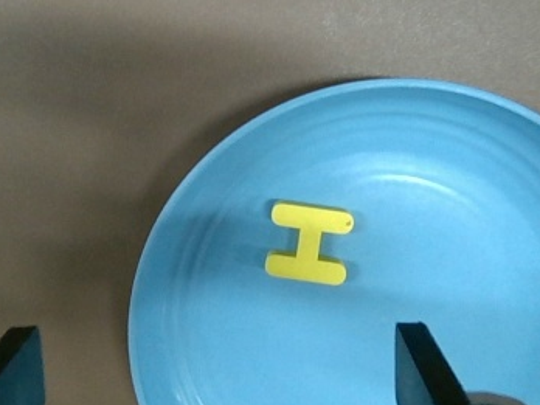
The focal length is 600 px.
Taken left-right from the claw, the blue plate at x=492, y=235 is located 10.2 centimetres to the right.
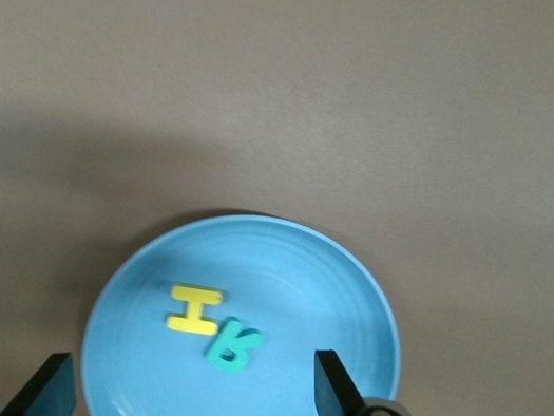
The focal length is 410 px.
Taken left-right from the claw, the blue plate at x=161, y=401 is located 2.8 centimetres to the left.
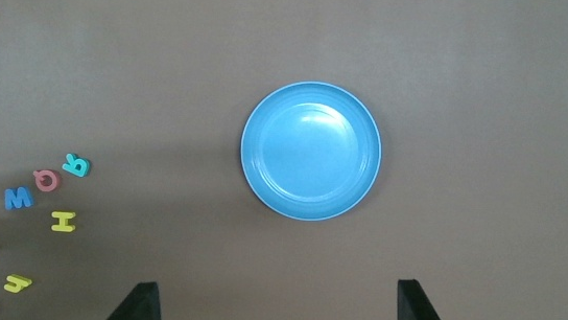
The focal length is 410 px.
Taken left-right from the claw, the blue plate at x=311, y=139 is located 2.3 centimetres to the right.
